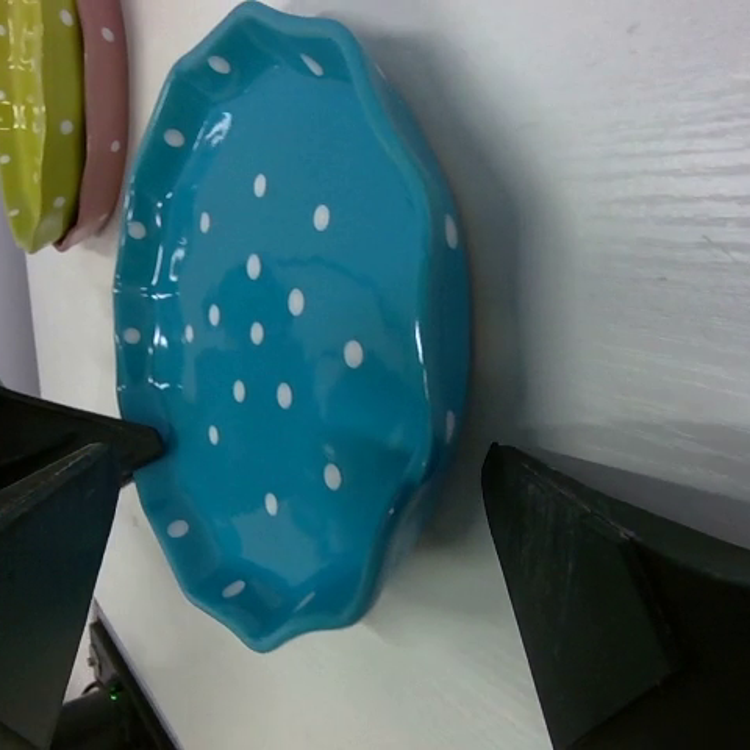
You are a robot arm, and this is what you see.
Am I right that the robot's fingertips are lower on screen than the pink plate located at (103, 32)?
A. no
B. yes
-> B.
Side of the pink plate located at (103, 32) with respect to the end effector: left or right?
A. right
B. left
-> B.
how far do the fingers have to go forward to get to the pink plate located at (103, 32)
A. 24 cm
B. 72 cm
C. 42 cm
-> A.
